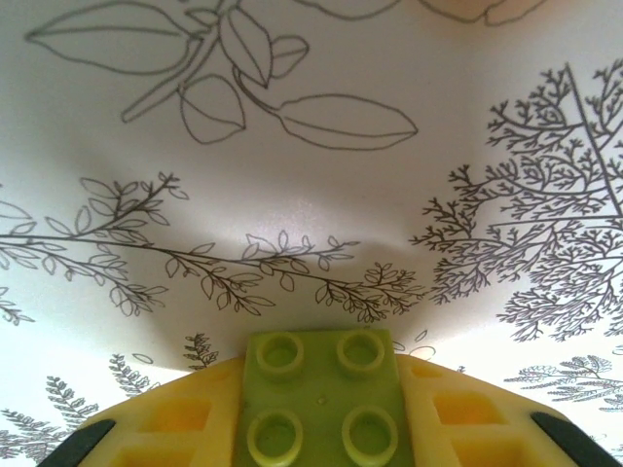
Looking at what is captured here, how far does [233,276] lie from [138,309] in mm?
21

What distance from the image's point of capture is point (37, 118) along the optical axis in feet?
0.162

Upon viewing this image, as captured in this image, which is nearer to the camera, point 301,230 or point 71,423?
point 301,230

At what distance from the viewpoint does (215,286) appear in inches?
2.90

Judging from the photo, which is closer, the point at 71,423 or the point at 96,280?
the point at 96,280

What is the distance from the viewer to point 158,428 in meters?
0.066

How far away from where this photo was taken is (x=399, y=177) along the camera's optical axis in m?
0.062

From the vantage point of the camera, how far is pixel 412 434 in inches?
2.42

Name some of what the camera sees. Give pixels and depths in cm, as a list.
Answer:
- studded green lego (321, 409): 7.2 cm

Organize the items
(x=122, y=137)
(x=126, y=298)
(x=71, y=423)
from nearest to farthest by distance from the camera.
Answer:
(x=122, y=137), (x=126, y=298), (x=71, y=423)

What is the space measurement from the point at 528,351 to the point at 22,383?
0.128 meters

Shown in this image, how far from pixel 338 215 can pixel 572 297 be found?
0.064 metres

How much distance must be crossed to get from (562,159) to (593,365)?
83 mm

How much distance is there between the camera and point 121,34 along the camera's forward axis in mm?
44

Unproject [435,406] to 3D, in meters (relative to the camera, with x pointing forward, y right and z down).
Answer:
(0.069, 0.022, 0.032)

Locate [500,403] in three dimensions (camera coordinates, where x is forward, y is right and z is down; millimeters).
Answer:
(66, 33, 30)

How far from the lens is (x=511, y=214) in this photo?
2.73 inches

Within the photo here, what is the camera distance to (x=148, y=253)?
0.067m
